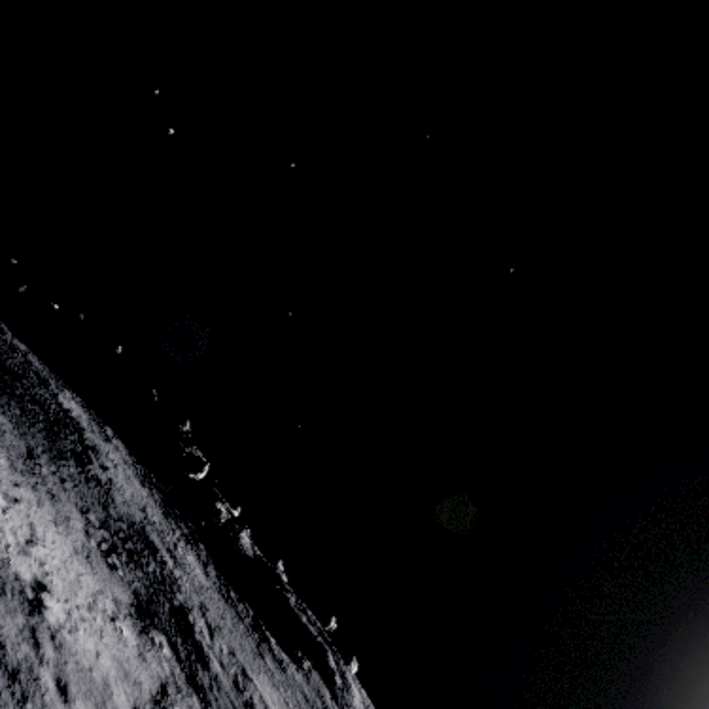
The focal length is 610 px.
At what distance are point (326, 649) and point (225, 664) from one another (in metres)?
33.4

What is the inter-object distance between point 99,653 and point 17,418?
57.1 ft

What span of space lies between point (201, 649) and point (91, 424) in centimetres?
2512

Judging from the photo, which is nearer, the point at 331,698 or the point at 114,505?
the point at 114,505

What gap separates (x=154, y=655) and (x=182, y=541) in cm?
2536

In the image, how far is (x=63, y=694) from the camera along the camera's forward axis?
11859 millimetres

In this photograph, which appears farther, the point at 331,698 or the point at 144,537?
the point at 331,698

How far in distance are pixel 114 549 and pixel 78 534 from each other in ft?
12.1

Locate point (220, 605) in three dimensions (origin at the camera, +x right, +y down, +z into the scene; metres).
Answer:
(-9.55, 17.94, 40.22)

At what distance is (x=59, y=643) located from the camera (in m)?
13.8

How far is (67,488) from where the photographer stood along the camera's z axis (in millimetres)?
27919

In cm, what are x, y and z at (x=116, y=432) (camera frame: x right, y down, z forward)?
(-2240, 768, 5544)

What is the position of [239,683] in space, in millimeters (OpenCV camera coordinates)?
(-6269, 17840, 30141)

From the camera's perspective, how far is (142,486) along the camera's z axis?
155 feet

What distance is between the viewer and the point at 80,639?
1542cm

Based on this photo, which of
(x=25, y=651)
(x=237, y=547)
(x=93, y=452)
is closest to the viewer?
(x=25, y=651)

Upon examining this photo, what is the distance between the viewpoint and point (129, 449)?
180ft

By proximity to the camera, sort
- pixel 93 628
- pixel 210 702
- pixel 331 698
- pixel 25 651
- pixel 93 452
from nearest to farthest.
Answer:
pixel 25 651
pixel 93 628
pixel 210 702
pixel 93 452
pixel 331 698

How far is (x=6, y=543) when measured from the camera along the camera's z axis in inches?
625

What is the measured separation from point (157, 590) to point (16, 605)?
16.9 metres

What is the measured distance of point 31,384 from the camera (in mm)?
37906

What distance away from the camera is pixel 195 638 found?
28.8 metres

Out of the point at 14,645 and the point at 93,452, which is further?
the point at 93,452
